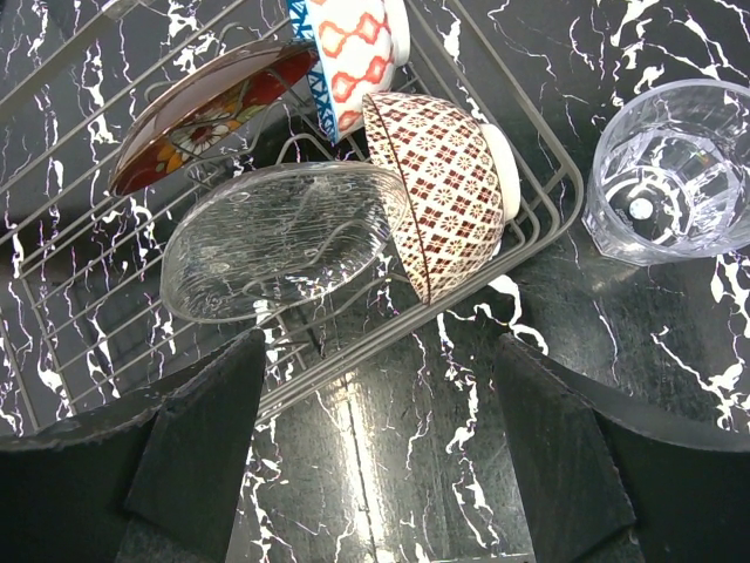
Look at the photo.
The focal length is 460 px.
1. The red floral plate at (217, 99): which way does the beige patterned bowl at (454, 163) have to move to get there, right or left?
left
2. Looking at the image, is the dish rack at (298, 331) to the left or to the right of the gripper's fingertips?
left
3. Does moving the dish rack at (298, 331) to where the red floral plate at (217, 99) is mean moving it farther from the camera or closer to the camera?
closer
4. The beige patterned bowl at (454, 163) remains still. In the picture, must the dish rack at (298, 331) travel down or up to get to it?
up
5. The dish rack at (298, 331) doesn't move. Which direction in the frame, up or down, does the red floral plate at (217, 99) have to travel to reach it?
down
